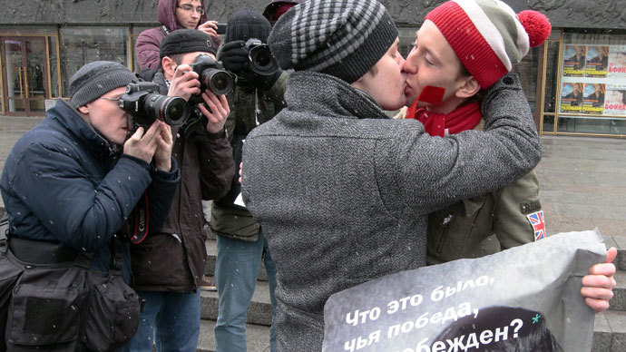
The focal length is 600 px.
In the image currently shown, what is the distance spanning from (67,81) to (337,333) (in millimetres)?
15552

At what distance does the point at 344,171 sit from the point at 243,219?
6.25 feet

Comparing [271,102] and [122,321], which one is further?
[271,102]

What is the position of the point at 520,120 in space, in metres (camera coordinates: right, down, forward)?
(0.49, -0.13, 1.42)

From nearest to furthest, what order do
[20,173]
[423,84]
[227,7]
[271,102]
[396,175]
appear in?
1. [396,175]
2. [423,84]
3. [20,173]
4. [271,102]
5. [227,7]

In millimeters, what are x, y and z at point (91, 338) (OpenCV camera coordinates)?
(-899, 660, 2422)

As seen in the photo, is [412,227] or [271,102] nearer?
[412,227]

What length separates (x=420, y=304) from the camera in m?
1.40

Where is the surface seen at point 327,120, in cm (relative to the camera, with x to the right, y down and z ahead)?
(4, -13, 141)

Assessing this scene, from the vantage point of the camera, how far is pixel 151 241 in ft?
9.27

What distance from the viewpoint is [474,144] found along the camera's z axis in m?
1.35

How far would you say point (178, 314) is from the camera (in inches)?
121

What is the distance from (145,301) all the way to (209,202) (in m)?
2.55

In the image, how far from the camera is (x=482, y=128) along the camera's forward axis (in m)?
1.61

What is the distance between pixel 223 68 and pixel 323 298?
1762 millimetres

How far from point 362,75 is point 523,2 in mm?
11118

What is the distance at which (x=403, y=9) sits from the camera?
11914 mm

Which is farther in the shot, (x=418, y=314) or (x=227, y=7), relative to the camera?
(x=227, y=7)

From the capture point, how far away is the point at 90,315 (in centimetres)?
242

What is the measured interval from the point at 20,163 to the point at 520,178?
6.10 ft

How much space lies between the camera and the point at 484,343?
1363 mm

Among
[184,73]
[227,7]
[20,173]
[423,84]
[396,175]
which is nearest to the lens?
[396,175]

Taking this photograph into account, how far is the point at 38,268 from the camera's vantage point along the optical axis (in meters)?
2.34
